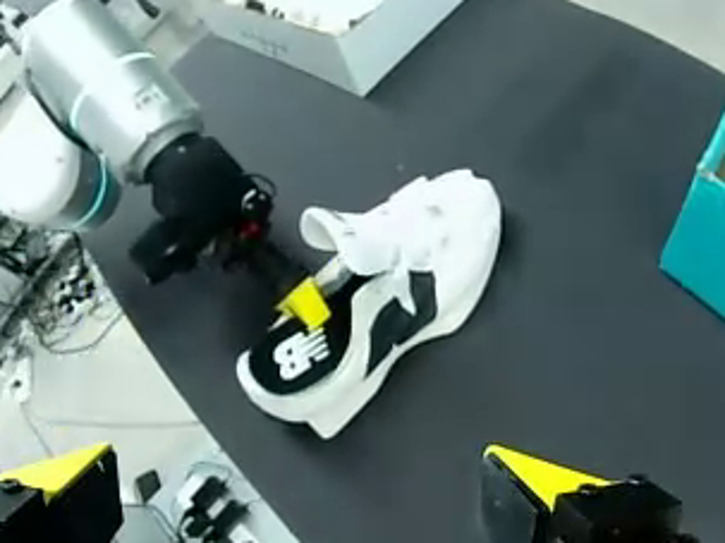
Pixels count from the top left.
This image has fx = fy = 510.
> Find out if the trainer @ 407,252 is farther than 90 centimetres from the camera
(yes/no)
no
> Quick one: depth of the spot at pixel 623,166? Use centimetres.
~47.6 centimetres
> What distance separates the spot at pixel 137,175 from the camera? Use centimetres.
~38.7 centimetres
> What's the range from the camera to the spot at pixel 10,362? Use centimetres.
~170.5 centimetres
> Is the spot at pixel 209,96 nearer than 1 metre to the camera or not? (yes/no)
yes
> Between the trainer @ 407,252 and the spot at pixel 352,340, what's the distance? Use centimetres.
~8.4 centimetres
